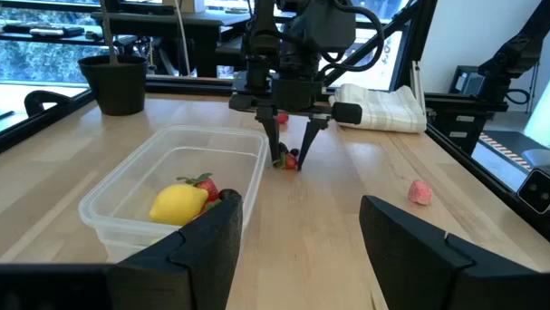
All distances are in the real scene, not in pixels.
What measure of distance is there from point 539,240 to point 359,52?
0.475m

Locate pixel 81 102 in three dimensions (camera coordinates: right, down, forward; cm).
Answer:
(-39.2, -10.5, 58.9)

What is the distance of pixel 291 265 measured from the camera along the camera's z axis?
27.3cm

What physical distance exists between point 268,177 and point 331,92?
39.5cm

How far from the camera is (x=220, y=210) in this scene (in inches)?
3.55

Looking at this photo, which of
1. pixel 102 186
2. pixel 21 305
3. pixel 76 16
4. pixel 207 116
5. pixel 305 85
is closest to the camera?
pixel 21 305

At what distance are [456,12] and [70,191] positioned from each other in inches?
113.76

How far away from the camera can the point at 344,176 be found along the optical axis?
0.421 metres

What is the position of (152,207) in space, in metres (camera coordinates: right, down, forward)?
(-0.130, 0.056, 0.311)

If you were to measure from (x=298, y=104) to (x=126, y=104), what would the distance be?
0.369 meters

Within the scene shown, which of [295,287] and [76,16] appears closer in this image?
[295,287]

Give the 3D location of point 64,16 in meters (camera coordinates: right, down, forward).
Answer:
(-1.905, -1.251, 2.645)

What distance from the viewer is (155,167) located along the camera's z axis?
0.311 m

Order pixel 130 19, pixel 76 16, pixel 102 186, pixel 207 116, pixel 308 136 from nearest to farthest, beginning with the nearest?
1. pixel 102 186
2. pixel 308 136
3. pixel 207 116
4. pixel 130 19
5. pixel 76 16

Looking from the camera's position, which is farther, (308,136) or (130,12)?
(130,12)

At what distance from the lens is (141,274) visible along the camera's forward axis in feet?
0.140

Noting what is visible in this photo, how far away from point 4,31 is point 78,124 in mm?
1444

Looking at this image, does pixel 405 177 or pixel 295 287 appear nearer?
pixel 295 287

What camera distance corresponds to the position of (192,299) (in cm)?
6.2

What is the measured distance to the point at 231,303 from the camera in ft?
0.766

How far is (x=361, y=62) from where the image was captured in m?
0.679

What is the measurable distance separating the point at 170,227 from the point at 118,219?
3.8 centimetres

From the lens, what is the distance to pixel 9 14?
8.781 ft
